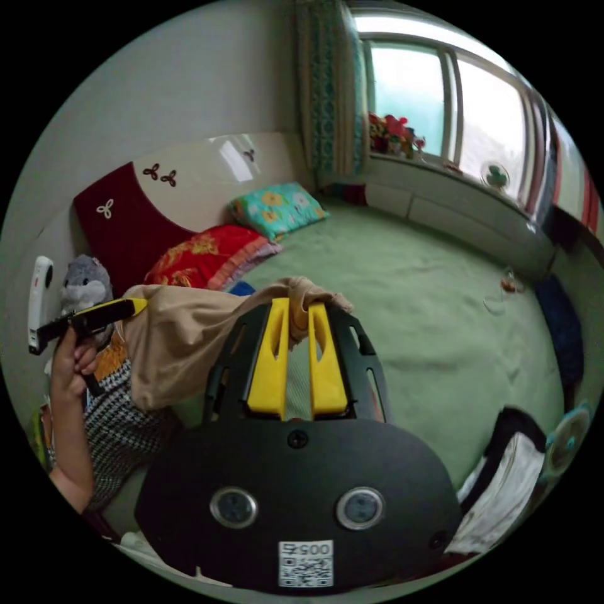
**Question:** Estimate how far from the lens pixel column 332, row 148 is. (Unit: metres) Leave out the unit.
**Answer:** 1.020

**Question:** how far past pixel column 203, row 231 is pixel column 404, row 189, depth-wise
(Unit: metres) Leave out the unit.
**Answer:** 0.186

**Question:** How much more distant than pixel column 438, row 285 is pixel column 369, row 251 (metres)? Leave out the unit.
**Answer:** 0.175

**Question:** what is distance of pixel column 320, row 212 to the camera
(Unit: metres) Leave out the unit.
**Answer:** 1.069

